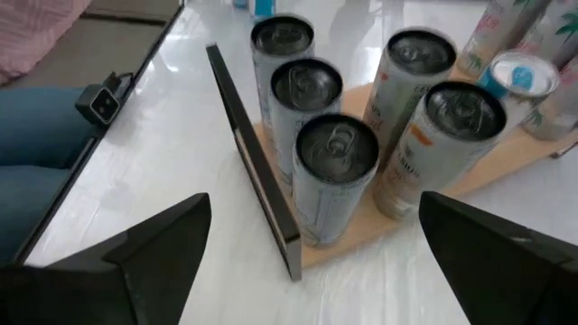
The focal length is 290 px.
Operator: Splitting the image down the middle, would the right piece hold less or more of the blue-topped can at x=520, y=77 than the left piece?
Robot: more
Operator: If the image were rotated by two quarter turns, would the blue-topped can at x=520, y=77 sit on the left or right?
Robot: left
